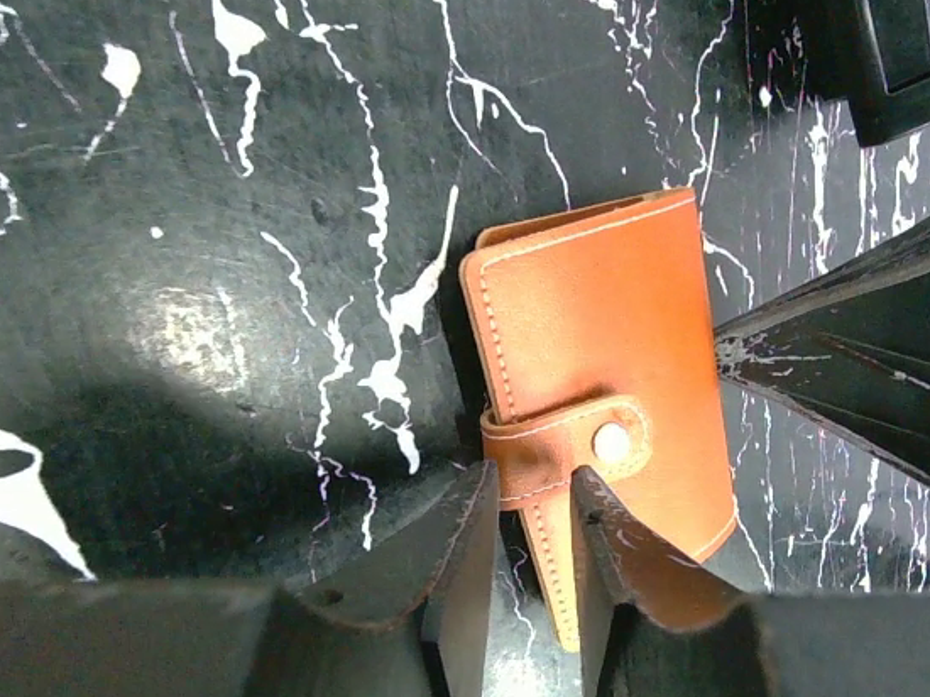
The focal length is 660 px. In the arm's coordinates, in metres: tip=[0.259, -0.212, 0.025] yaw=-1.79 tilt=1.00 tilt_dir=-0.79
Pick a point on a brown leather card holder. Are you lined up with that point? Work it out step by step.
Brown leather card holder: pixel (589, 305)
Spot straight below the gripper: (523, 478)
Error right in the picture: about 0.016 m
Error up in the picture: about 0.040 m
Picture right, in the arm's axes = (cos(yaw), sin(yaw)) = (cos(-1.79), sin(-1.79)) = (-0.217, -0.976)
Picture up, in the arm's axes = (-sin(yaw), cos(yaw)) = (0.976, -0.217)
Move = error right * picture right + error up * picture up = 0.016 * (-0.217, -0.976) + 0.040 * (0.976, -0.217) = (0.036, -0.024) m
New position = tip + move = (0.259, -0.212) + (0.036, -0.024) = (0.295, -0.236) m
Distance to move = sqrt(0.036^2 + (-0.024)^2) = 0.043 m
Lined up (within 0.02 m)? 0.043 >= 0.02, so no
